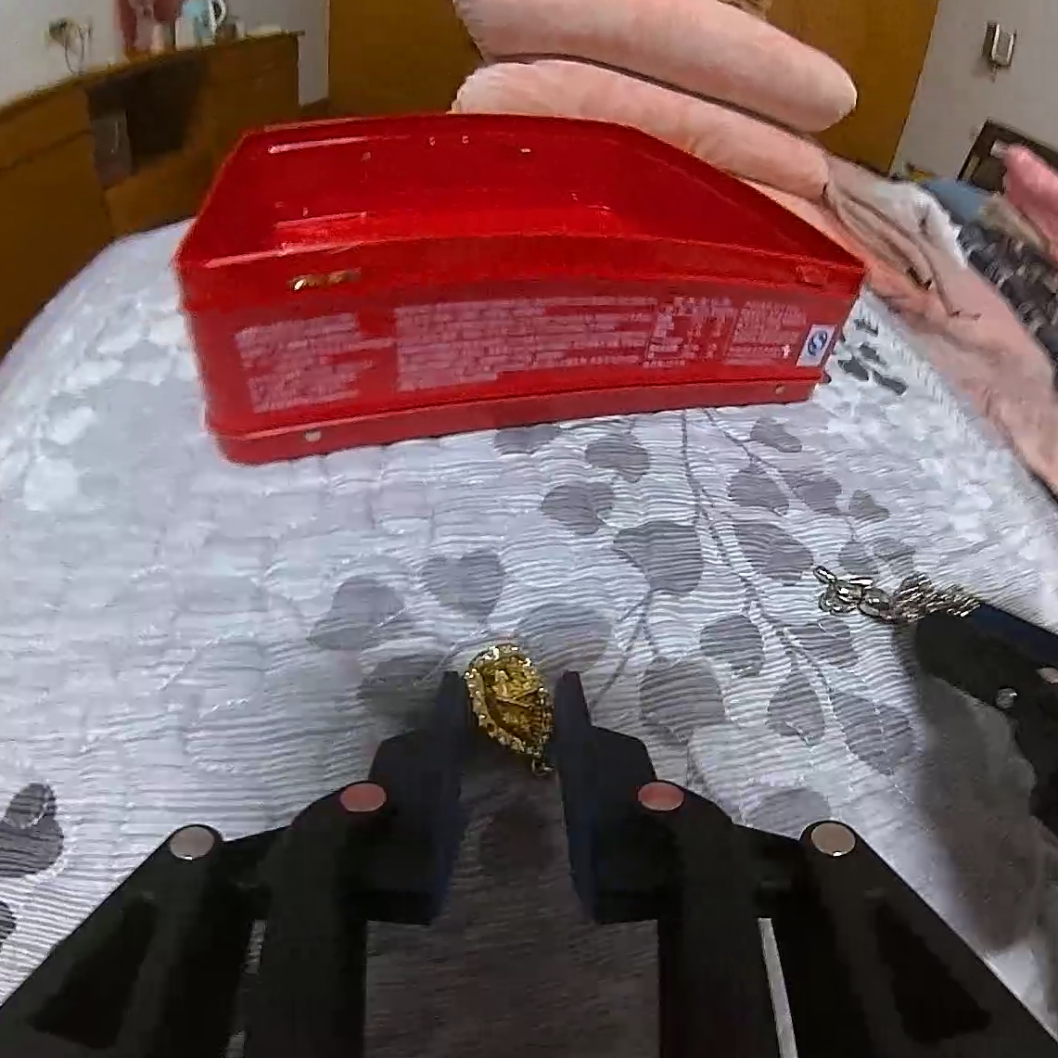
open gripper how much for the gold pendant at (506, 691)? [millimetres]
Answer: 17 millimetres
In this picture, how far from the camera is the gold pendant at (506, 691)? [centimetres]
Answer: 12.3 centimetres
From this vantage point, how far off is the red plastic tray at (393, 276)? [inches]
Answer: 5.2 inches
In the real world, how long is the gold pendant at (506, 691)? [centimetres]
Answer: 3.1 centimetres
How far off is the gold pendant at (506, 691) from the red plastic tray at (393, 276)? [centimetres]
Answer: 10.5 centimetres
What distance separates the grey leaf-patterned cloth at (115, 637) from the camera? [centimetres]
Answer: 12.2 centimetres
